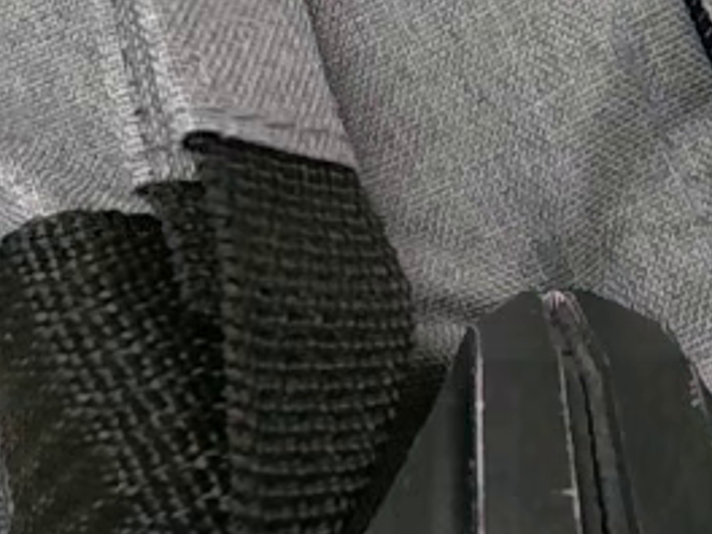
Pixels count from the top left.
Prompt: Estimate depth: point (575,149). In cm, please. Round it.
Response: 10 cm

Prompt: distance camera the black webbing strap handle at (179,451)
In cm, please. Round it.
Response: 8 cm

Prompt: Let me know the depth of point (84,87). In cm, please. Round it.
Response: 10 cm

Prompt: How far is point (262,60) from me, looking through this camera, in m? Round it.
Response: 0.10 m

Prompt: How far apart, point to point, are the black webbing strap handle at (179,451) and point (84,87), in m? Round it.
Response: 0.04 m

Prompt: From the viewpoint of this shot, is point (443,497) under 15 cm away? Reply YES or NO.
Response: YES

